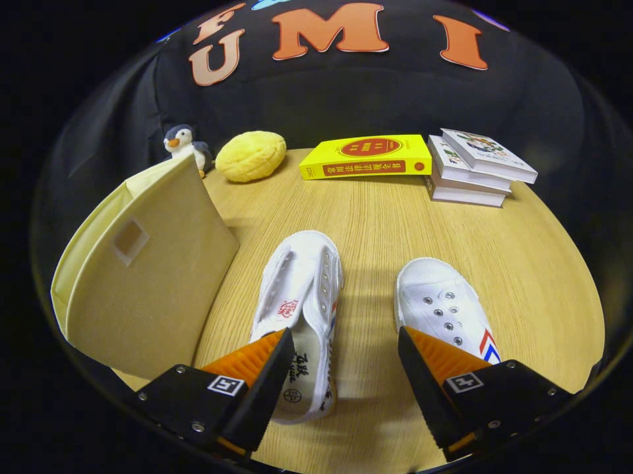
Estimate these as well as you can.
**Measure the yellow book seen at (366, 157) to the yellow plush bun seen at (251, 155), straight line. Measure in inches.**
approx 9 in

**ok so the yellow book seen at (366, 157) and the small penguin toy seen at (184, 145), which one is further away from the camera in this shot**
That would be the small penguin toy.

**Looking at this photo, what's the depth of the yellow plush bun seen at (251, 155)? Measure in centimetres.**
It's 41 cm away.

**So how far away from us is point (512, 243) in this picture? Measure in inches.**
Maybe 9 in.

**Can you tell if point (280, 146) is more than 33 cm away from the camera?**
Yes

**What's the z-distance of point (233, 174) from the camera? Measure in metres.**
Close to 0.43 m.

